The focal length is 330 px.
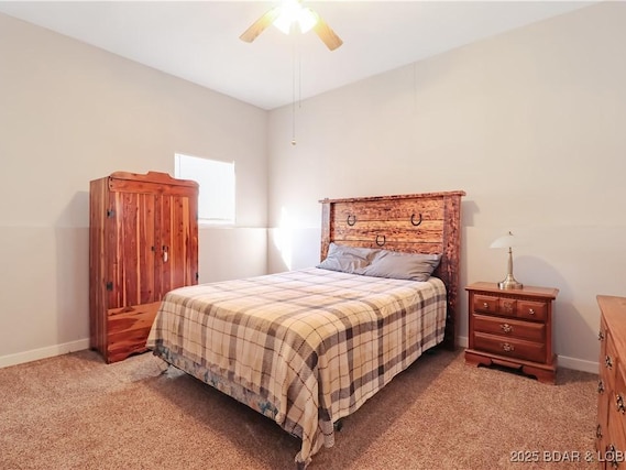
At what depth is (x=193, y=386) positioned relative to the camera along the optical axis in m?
2.41

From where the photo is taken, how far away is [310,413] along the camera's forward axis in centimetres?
152

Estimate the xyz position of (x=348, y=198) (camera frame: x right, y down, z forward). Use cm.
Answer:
(42, -43, 393)

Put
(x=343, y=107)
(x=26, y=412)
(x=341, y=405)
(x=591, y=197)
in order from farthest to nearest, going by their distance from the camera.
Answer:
1. (x=343, y=107)
2. (x=591, y=197)
3. (x=26, y=412)
4. (x=341, y=405)

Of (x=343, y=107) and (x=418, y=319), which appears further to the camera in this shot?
(x=343, y=107)

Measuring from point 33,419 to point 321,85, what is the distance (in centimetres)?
411

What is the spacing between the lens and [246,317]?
74.9 inches

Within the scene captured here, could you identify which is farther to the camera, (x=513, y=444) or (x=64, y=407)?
(x=64, y=407)

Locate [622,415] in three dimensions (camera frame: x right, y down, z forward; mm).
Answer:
(946, 552, 997)

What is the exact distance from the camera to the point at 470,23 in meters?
2.89

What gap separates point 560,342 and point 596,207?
45.5 inches

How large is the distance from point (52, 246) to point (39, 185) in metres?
0.55

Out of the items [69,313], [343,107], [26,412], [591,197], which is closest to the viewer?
[26,412]

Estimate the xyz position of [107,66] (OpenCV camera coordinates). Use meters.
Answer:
(-2.08, -1.70, 3.35)

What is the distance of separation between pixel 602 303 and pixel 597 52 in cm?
218

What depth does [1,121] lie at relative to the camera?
278cm

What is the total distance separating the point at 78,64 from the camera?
3.16m

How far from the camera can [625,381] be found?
0.86 metres

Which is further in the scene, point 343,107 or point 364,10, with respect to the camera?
point 343,107

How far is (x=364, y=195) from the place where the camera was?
157 inches

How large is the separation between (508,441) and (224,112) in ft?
14.7

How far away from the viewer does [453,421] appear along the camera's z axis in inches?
77.2

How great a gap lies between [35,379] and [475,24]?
467 cm
